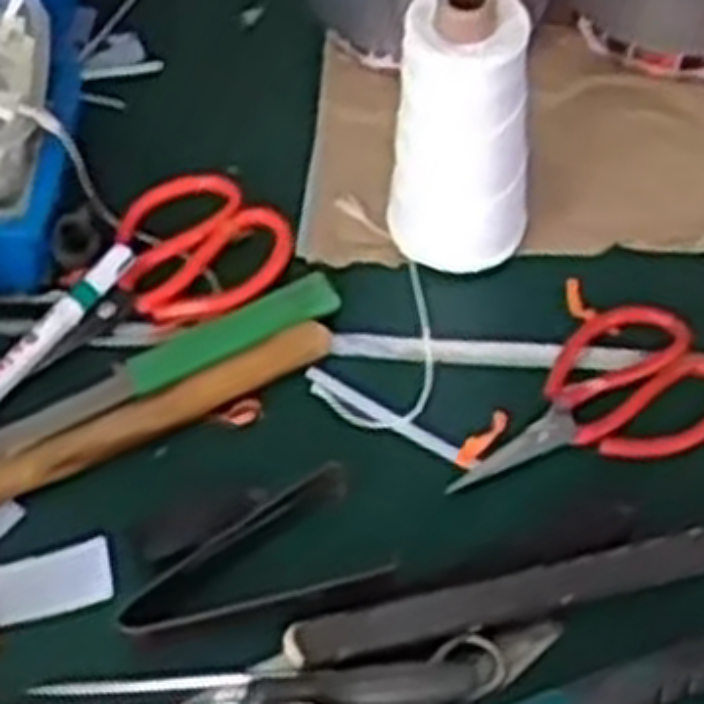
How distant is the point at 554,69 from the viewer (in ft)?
3.12

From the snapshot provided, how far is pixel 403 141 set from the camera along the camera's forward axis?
797mm

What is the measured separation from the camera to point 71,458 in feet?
2.55

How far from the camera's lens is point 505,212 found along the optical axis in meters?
0.81

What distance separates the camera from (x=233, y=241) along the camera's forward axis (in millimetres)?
848

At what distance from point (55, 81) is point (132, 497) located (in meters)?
0.26

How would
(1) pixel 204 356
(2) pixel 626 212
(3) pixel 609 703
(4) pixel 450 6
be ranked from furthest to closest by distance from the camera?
(2) pixel 626 212, (1) pixel 204 356, (4) pixel 450 6, (3) pixel 609 703

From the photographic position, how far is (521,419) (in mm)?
798

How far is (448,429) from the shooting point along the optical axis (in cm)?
80.4

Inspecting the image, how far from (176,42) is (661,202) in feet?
1.06

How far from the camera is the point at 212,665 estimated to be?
0.71 m

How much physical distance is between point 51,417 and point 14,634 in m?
0.12

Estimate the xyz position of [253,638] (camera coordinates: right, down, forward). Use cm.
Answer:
(-4.5, 13.1, 71.0)

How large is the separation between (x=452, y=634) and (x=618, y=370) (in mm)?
176

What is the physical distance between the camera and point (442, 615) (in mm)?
711

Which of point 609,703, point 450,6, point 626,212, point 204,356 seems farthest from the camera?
point 626,212

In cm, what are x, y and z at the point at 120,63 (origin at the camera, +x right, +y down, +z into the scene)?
(-14.4, -17.9, 95.8)

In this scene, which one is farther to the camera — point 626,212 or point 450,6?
point 626,212

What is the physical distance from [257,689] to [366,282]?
0.802 feet

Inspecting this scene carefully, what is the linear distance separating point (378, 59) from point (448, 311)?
193mm

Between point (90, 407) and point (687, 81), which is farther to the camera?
point (687, 81)

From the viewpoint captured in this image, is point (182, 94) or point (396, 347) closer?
point (396, 347)

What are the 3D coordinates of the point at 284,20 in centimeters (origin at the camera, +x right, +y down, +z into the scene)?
(-4.3, -21.1, 97.8)
